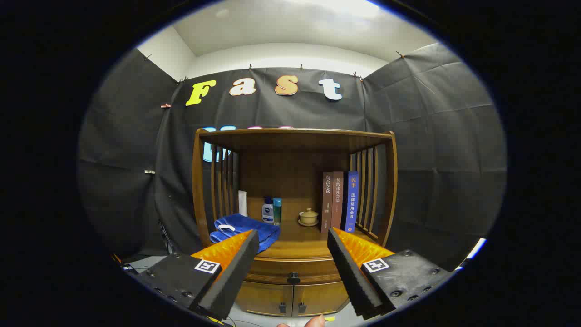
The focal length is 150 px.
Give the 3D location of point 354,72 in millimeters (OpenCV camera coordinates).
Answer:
(645, -1198, 1169)

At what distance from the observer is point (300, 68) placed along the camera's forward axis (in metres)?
1.109

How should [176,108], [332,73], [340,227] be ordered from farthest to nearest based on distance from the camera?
[332,73] → [176,108] → [340,227]

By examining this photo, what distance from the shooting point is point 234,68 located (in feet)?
3.486

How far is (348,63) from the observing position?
3.911 ft

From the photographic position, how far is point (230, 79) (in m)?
1.021

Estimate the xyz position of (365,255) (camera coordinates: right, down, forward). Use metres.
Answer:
(0.050, 0.070, 0.080)

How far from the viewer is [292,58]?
1143mm

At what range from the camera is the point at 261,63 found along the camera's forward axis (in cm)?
110.1

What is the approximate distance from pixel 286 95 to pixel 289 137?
2.945 feet

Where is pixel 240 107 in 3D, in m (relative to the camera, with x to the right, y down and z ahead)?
(-0.421, -0.561, 1.025)

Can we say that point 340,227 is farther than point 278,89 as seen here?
No

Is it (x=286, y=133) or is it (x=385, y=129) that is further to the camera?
(x=385, y=129)

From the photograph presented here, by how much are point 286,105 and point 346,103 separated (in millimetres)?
521

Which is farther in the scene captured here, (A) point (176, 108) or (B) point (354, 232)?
(A) point (176, 108)

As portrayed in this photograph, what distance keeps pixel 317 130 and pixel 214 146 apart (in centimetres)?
34.3

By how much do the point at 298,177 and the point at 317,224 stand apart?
254 mm

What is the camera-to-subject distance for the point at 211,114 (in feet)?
3.247

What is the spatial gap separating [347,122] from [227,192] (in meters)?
1.044

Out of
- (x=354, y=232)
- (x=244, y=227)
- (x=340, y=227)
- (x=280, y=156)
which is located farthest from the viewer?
(x=280, y=156)

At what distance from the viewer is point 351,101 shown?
3.648ft

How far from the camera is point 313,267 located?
0.321 metres

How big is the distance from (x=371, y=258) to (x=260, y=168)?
0.646 metres
